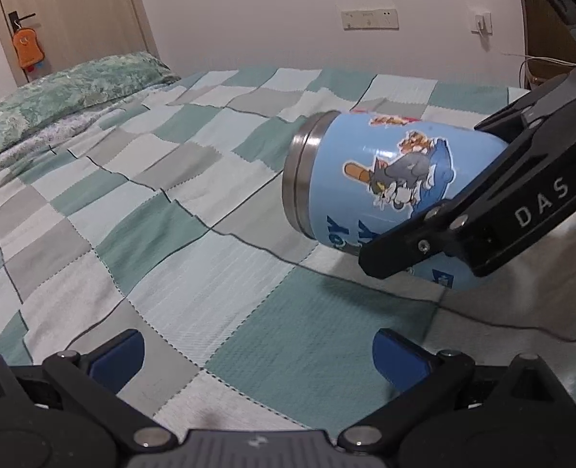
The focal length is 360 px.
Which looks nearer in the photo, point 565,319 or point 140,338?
point 140,338

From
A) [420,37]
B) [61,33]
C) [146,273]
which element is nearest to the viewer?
[146,273]

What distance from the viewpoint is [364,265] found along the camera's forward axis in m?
0.15

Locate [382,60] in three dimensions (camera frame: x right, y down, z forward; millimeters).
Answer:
(414, -736, 1382)

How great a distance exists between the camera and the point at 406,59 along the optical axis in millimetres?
1319

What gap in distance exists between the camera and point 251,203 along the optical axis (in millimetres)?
329

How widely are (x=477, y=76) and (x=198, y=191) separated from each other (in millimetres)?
1315

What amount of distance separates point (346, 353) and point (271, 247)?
11.1 centimetres

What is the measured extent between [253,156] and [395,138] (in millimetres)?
259

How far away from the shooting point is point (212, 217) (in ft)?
1.06

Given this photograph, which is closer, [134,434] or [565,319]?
[134,434]

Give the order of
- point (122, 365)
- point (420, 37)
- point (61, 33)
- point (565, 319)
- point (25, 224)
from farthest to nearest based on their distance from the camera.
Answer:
1. point (61, 33)
2. point (420, 37)
3. point (25, 224)
4. point (565, 319)
5. point (122, 365)

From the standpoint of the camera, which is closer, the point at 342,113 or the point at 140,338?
the point at 140,338

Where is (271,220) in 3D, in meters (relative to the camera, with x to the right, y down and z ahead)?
(-0.014, -0.011, 0.304)

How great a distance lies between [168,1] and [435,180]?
7.227ft

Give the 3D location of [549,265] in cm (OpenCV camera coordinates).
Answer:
(17.9, 2.0, 19.9)

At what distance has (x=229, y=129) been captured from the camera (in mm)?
473

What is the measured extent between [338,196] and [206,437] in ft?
0.42

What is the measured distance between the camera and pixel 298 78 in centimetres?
58.5

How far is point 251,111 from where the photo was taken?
0.51 metres

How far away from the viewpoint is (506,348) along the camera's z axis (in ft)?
0.55

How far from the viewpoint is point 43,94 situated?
638mm

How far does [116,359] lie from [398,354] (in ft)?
0.32
